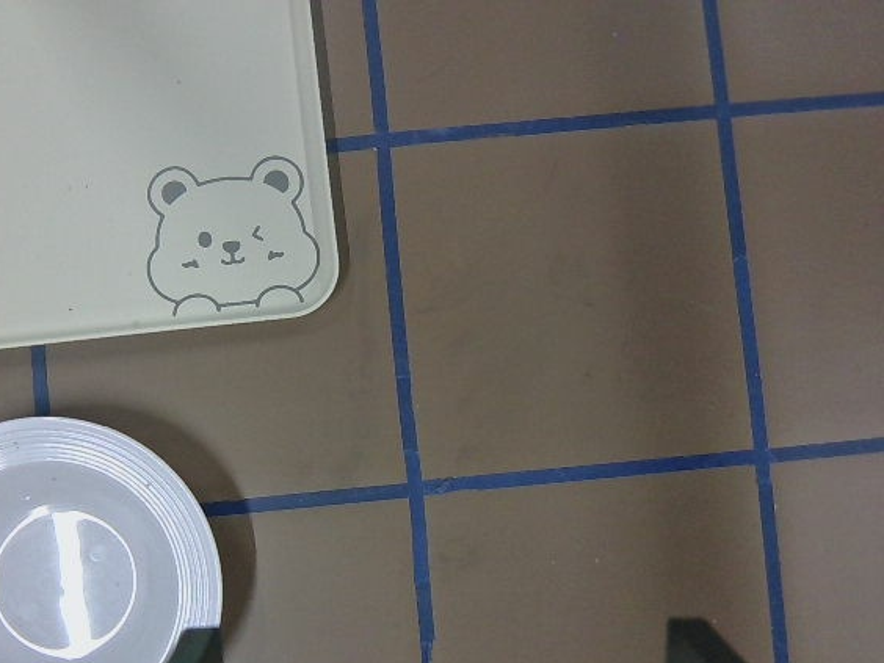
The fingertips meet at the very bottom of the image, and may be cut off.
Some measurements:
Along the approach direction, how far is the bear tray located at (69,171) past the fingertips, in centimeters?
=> about 35.0 cm
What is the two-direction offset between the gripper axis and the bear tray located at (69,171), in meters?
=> 0.226 m to the left and 0.158 m up
